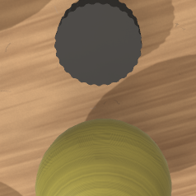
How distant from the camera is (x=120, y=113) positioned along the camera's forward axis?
247 mm

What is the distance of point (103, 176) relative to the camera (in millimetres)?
193

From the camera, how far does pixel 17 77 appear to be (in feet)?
0.783

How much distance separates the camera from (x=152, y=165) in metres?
0.204

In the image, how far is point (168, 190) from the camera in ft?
0.690

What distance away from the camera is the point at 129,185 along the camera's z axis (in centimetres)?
19.3
